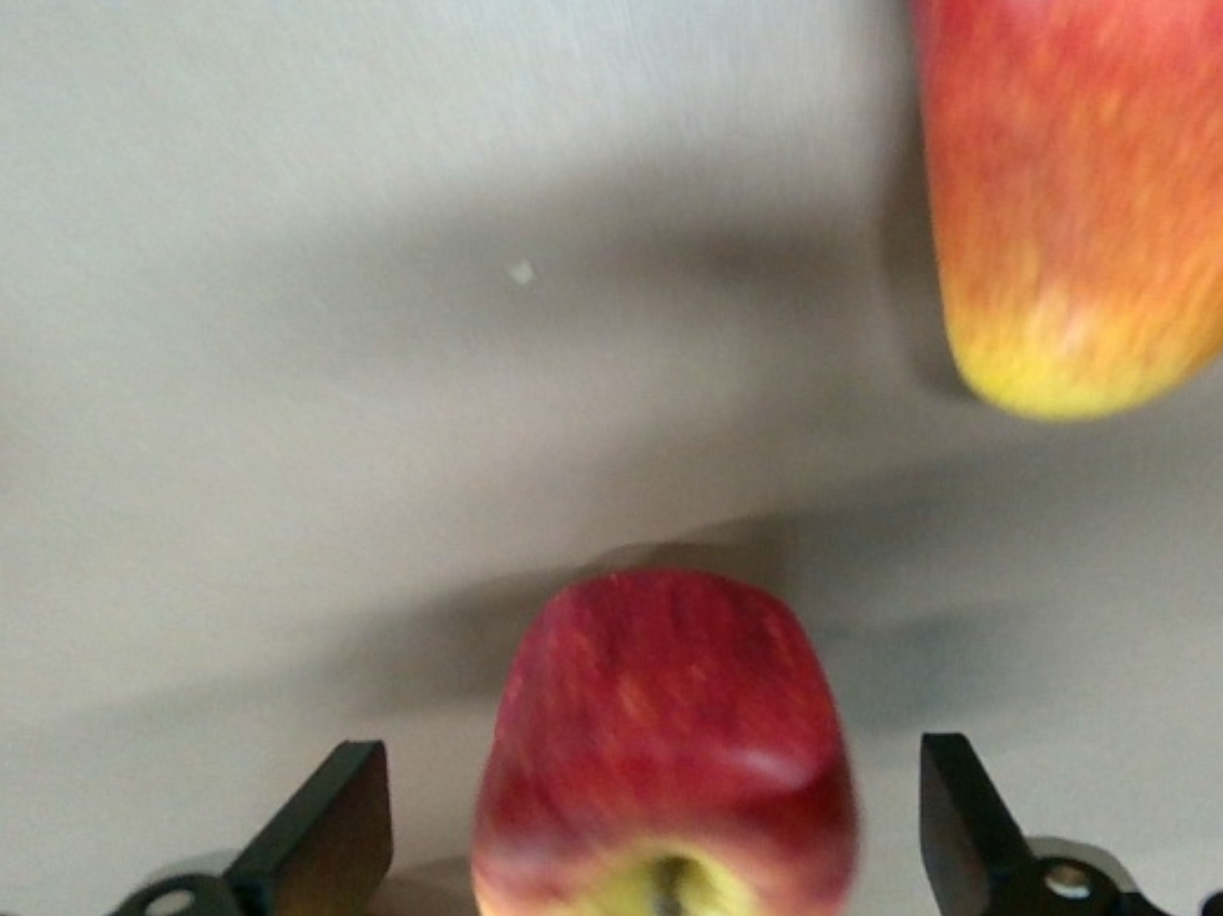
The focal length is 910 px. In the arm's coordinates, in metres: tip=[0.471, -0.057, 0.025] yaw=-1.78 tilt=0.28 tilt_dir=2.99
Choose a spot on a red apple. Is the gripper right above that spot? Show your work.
Red apple: at (664, 769)
Going straight down, the gripper lands at: (660, 758)
Offset right in the picture: about 0.003 m
Offset up in the picture: about 0.021 m
Picture right, in the arm's axes = (cos(yaw), sin(yaw)) = (cos(-1.78), sin(-1.78)) = (-0.208, -0.978)
Picture up, in the arm's axes = (-sin(yaw), cos(yaw)) = (0.978, -0.208)
Move = offset right * picture right + offset up * picture up = 0.003 * (-0.208, -0.978) + 0.021 * (0.978, -0.208) = (0.020, -0.007) m
Target = tip + move = (0.471, -0.057) + (0.020, -0.007) = (0.491, -0.064) m
Distance to move = sqrt(0.020^2 + (-0.007)^2) = 0.021 m
Lined up (within 0.02 m)? 0.021 >= 0.02, so no
